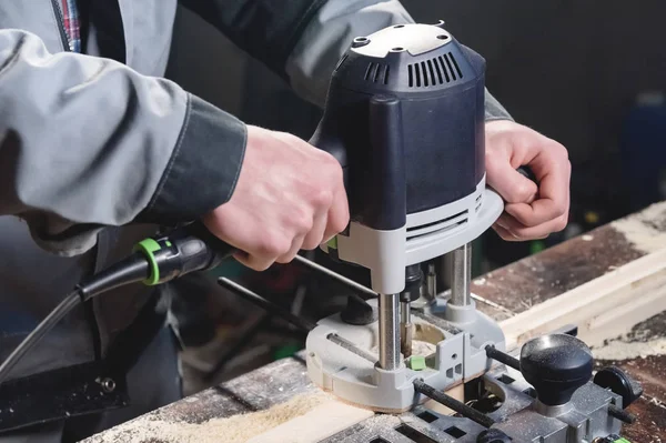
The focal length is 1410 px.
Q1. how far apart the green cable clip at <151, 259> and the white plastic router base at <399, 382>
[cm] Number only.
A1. 21

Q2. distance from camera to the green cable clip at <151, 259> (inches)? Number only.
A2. 34

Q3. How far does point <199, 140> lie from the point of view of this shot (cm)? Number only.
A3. 87

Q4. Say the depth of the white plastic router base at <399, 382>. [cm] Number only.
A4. 99

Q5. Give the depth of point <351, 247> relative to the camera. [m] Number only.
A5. 0.94

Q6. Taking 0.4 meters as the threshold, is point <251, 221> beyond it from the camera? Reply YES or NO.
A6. YES

